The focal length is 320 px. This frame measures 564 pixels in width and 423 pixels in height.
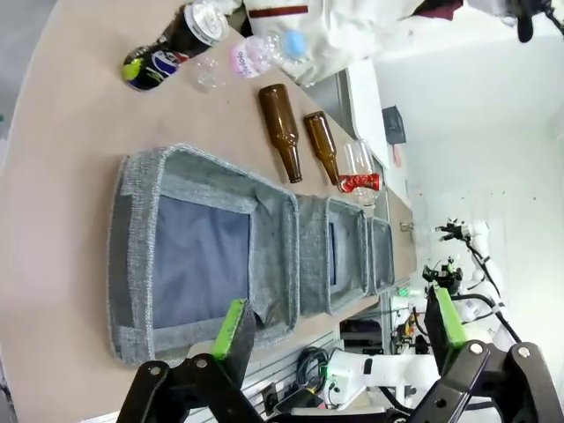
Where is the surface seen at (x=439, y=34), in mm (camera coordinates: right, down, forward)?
(1062, -1230, 1733)

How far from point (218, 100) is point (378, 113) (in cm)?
139.9

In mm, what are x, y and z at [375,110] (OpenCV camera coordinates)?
(504, -571, 1611)

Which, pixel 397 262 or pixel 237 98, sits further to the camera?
pixel 397 262

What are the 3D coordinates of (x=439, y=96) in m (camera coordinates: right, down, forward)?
(1.302, -0.995, 2.305)

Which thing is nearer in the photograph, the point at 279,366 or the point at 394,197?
the point at 279,366

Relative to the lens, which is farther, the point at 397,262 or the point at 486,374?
the point at 397,262

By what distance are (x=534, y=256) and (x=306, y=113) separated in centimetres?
286.7

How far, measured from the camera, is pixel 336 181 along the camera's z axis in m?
0.81

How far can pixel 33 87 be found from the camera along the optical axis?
22.7cm

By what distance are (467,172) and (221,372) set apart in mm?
3209

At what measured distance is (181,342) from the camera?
1.173ft

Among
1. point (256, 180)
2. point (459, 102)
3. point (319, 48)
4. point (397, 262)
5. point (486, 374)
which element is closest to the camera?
point (486, 374)

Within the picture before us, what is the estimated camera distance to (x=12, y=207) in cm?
21.2

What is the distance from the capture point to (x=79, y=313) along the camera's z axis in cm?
26.1

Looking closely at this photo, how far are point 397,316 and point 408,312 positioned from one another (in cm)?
11.0

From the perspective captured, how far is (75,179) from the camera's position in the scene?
274mm

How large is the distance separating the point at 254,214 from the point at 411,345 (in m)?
2.23

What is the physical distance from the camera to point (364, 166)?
3.871 feet

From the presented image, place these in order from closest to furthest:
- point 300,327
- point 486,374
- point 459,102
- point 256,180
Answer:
point 486,374 → point 256,180 → point 300,327 → point 459,102

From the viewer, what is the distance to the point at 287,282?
0.50 metres

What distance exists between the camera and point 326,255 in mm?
546

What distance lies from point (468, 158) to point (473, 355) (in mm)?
3177
